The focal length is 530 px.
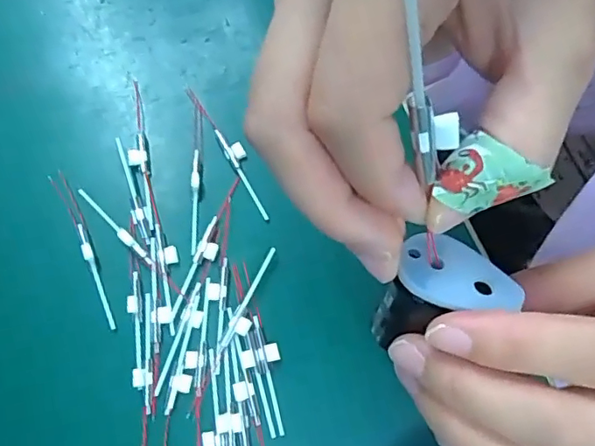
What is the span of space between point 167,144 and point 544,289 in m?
0.214

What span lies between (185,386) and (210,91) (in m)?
0.166

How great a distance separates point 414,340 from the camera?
160 millimetres

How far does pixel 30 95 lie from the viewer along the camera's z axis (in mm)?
309

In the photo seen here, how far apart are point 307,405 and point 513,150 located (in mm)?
188

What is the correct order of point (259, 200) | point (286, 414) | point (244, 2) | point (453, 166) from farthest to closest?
point (244, 2) → point (259, 200) → point (286, 414) → point (453, 166)

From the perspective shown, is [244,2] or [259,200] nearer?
[259,200]

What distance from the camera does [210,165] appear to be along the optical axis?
30.0 cm

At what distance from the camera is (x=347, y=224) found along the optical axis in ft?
0.441

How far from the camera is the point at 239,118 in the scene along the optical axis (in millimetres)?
306

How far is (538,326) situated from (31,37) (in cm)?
31.7

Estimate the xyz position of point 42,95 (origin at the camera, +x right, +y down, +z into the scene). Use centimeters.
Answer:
(-15.1, -7.5, 31.0)

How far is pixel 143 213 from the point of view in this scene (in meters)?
0.284

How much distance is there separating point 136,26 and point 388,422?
0.886ft

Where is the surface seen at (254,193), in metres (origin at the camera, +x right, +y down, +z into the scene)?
(-0.025, -0.016, 0.299)

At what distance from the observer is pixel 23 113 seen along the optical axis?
12.17 inches

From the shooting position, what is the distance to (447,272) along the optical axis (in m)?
0.154

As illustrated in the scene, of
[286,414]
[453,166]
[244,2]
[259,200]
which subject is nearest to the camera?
[453,166]

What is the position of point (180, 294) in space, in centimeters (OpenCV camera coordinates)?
(-6.1, 3.7, 27.6)

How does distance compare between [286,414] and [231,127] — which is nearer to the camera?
[286,414]

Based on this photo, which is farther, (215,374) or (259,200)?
(259,200)

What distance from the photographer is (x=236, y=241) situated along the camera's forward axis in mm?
290

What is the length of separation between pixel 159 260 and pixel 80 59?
0.439 feet
